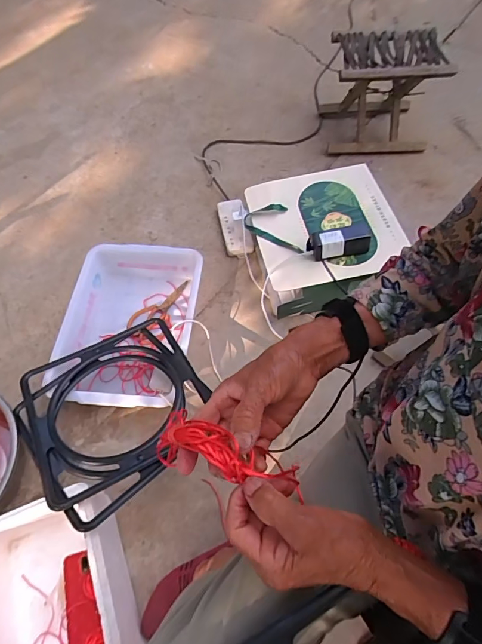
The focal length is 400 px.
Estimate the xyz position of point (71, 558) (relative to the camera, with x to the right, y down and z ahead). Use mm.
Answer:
(-323, 450, 754)

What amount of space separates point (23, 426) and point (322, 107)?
136.2cm

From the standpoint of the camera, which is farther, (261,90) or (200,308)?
(261,90)

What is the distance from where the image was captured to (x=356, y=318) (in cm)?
39.0

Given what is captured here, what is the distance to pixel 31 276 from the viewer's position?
3.679 ft

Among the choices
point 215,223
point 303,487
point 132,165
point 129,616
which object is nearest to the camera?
point 303,487

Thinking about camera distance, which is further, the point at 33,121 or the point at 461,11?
the point at 461,11

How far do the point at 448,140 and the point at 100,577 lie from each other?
1526 millimetres

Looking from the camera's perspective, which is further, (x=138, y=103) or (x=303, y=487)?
(x=138, y=103)

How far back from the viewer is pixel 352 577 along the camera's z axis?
0.286 metres

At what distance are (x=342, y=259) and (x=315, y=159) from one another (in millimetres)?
522

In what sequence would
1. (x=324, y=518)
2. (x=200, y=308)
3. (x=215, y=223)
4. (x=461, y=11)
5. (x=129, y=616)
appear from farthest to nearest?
(x=461, y=11)
(x=215, y=223)
(x=200, y=308)
(x=129, y=616)
(x=324, y=518)

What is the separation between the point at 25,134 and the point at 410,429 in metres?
1.641

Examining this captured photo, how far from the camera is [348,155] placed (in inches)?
50.62

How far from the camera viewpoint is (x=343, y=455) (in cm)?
42.5

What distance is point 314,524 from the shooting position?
28.7 centimetres

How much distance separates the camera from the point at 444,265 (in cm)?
39.4

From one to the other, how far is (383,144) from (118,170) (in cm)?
87.9

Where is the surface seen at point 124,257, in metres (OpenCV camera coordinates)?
(-0.315, -0.173, 1.070)

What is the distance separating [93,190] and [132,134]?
0.274m

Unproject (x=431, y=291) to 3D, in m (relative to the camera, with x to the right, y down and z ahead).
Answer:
(0.192, -0.030, 0.399)

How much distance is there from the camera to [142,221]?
1200 mm

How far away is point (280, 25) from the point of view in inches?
66.85
